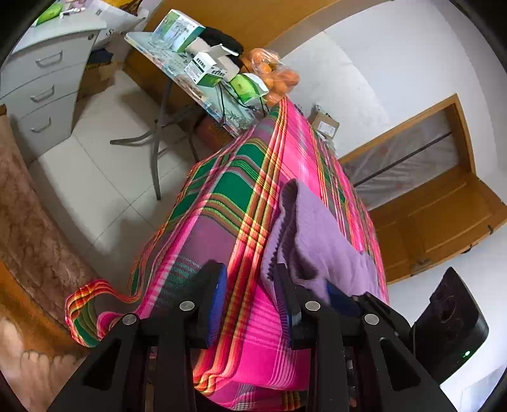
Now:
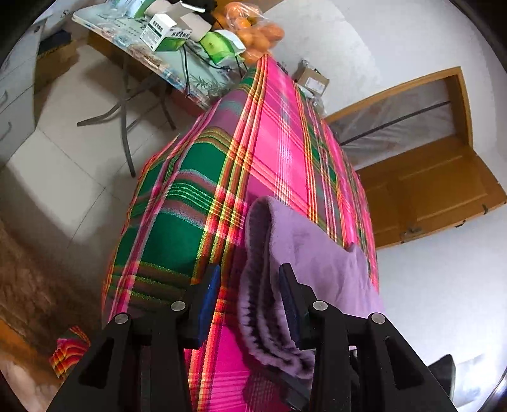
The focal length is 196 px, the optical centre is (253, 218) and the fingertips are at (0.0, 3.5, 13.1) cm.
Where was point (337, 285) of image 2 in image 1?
[350, 273]
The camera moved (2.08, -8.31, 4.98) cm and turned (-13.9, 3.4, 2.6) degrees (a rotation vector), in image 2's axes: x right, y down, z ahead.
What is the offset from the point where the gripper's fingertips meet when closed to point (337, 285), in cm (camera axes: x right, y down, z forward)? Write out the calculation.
In image 1: (350, 273)
Lens distortion: large, but it mostly cancels out here
Corrected for the turn = (350, 273) rotated by (13.9, -3.4, -2.6) degrees = (334, 219)
Parallax in y = 219 − 285 = -66 px
Pixels from centre = 219 − 218 = 1 px
Depth = (focal length × move down − pixels from centre × move ahead) ÷ parallax = (196 × (-8.31) − 1 × 4.98) ÷ (-66) = (-1628.76 − 4.98) ÷ (-66) = -1633.74 ÷ (-66) = 24.8 cm
Right of the camera ≈ 11.9 cm
Down from the camera ≈ 9.4 cm
From the fingertips = (right, down, depth) − fingertips = (11.9, 9.4, 24.8) − (0.0, 3.5, 13.1) = (11.9, 5.9, 11.7) cm
Between the fingers? no
